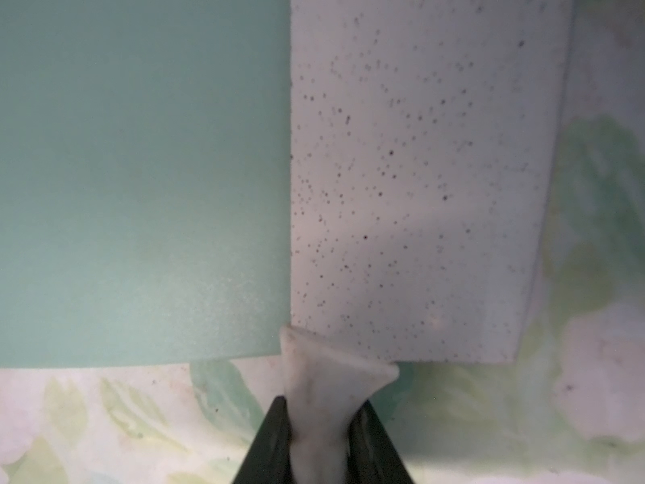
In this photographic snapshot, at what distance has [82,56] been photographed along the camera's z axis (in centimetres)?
7.7

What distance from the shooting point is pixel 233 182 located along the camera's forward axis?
0.083 m

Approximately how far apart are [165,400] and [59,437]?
58mm

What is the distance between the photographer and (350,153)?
0.080 m

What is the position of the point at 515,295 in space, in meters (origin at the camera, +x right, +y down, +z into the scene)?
(0.058, 0.015, 0.084)

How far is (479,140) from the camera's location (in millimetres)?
78

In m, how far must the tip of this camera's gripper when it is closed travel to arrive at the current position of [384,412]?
0.025

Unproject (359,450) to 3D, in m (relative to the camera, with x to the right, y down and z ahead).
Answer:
(0.010, 0.052, 0.072)

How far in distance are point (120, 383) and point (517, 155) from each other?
15.5 cm

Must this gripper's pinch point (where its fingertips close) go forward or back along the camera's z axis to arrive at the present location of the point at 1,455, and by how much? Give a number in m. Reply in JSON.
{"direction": "forward", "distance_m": 0.023}

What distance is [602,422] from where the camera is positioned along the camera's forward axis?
9.1 cm

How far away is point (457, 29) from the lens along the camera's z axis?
7.4cm

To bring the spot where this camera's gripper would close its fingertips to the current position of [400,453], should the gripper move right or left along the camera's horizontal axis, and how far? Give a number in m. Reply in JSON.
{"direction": "right", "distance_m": 0.031}

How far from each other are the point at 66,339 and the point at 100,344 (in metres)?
0.014

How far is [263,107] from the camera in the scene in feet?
0.256

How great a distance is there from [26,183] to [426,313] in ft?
0.442

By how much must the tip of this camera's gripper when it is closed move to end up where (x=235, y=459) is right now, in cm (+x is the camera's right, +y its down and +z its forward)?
(-3.2, 2.9, 1.2)

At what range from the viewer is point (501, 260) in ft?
0.270

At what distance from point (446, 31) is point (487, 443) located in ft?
0.397

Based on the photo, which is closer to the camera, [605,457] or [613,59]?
[613,59]

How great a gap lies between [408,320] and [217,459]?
9.4cm

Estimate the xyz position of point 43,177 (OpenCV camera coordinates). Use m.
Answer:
(-0.091, -0.019, 0.085)

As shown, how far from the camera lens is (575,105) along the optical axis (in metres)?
0.075
